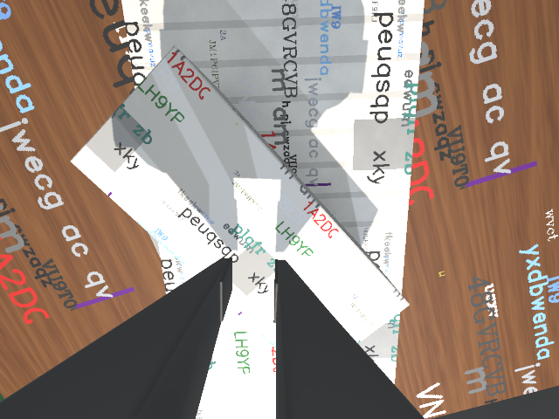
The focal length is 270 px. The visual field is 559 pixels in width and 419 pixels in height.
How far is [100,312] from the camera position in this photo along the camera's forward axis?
0.819 ft

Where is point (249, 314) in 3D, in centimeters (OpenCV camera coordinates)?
(-1.7, 5.9, 15.0)

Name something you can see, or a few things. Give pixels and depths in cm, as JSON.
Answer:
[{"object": "box", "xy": [230, 201], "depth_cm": 13.5}]

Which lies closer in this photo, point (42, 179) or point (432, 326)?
point (42, 179)

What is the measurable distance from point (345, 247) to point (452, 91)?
164 mm

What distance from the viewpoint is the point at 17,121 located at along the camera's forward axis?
20.9cm

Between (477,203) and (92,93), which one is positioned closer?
(92,93)

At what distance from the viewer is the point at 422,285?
247mm

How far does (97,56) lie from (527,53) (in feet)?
1.06

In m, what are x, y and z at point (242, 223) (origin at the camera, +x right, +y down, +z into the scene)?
(-0.019, 0.007, 0.138)

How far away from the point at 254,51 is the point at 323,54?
0.170 feet

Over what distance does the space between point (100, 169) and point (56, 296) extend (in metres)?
0.19

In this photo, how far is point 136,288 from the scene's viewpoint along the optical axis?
244 millimetres

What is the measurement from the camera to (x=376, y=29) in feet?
0.65

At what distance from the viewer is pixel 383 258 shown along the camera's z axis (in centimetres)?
24.0

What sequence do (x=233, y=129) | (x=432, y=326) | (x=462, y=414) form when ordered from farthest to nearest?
(x=462, y=414) → (x=432, y=326) → (x=233, y=129)

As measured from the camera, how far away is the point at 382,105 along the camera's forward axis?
210 millimetres

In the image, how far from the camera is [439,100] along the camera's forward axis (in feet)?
0.69
